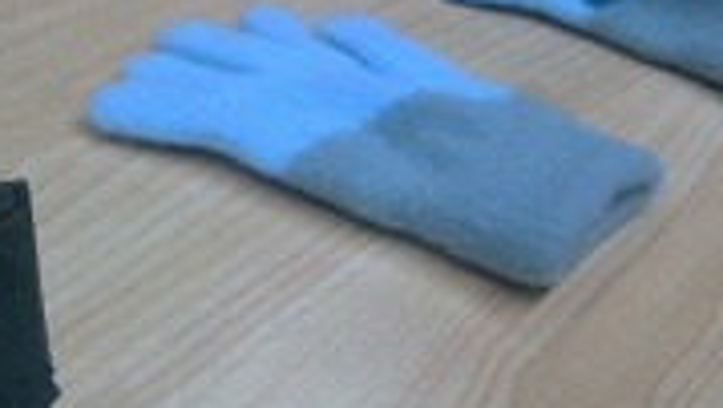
Q1. Camera distance of the spot at pixel (365, 183) (cm)? Digits only.
A1. 19.6

Q2. Depth estimate for the spot at pixel (90, 232), please. I need it in cm. Digits only.
A2. 19.1

Q3. Straight-line distance, the spot at pixel (640, 365) to the spot at pixel (90, 212) (cm)? Digits only.
A3. 12.2

Q4. What distance separates the spot at pixel (502, 345) from the camera (cm)? Digits only.
A4. 17.4

